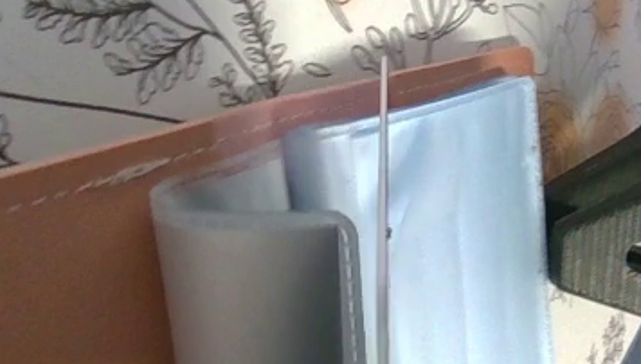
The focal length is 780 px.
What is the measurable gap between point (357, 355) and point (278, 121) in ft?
0.134

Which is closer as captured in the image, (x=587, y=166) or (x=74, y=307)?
(x=74, y=307)

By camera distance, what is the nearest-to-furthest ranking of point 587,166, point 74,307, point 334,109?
point 74,307, point 334,109, point 587,166

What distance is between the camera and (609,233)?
161mm

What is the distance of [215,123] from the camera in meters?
0.117

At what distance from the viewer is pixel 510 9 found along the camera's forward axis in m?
0.180

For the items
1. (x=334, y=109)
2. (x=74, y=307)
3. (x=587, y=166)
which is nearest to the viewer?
(x=74, y=307)

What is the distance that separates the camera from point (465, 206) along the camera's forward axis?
142 mm

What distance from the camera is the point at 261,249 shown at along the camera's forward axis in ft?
0.318

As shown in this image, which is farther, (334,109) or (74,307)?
(334,109)

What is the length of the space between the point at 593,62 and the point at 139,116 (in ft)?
0.488

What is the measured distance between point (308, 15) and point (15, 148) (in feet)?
0.180

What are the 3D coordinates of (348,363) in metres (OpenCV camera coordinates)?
(0.004, 0.024, 0.103)

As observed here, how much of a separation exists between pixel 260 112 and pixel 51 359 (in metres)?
0.048

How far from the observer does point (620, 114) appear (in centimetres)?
23.3

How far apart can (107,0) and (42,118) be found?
18 millimetres

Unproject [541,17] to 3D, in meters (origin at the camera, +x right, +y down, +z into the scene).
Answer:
(0.054, -0.040, 0.191)

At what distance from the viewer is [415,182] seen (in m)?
0.132

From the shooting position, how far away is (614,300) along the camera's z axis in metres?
0.166

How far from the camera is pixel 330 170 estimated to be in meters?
0.118

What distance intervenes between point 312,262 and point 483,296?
0.196 ft

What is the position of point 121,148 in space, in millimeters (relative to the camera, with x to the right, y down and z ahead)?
(-26, -4, 105)
